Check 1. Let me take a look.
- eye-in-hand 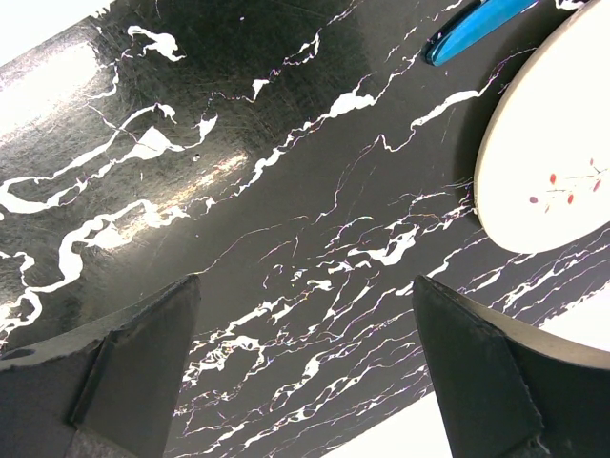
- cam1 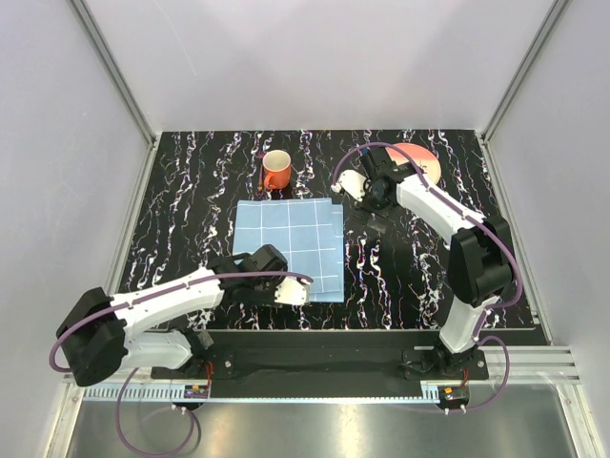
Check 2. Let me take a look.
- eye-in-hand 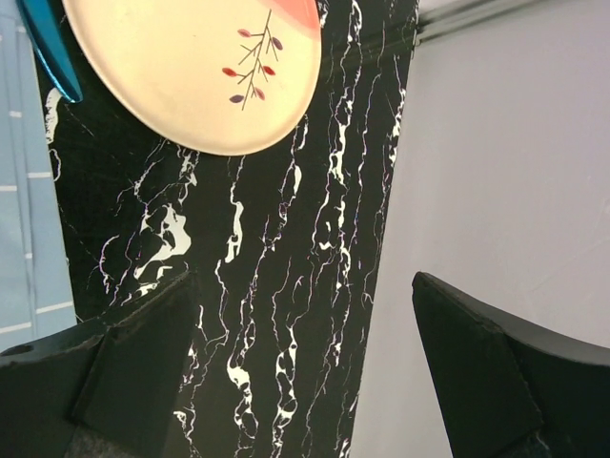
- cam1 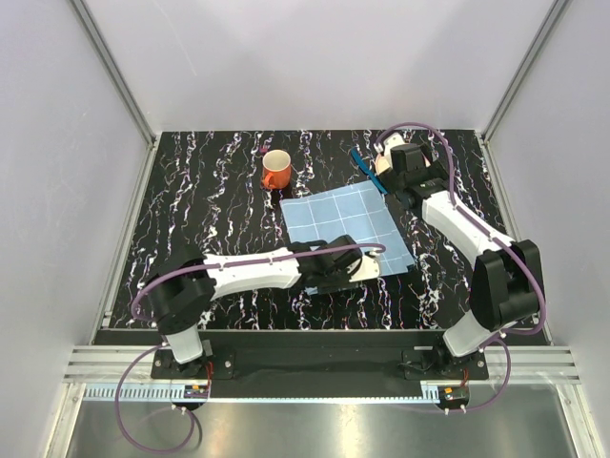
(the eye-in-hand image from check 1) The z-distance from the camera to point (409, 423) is 19 inches.
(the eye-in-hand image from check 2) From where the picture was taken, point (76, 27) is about 9 inches away.
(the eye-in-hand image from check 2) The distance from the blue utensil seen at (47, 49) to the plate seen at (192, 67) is 4 inches.
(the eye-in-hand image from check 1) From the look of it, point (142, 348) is 4 inches from the camera.
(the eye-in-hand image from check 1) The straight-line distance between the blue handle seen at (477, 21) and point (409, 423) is 18 inches.
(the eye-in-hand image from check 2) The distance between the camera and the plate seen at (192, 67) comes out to 11 inches.
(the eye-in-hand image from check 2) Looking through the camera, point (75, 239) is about 9 inches away.
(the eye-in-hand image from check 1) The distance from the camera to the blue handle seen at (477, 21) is 8 inches.
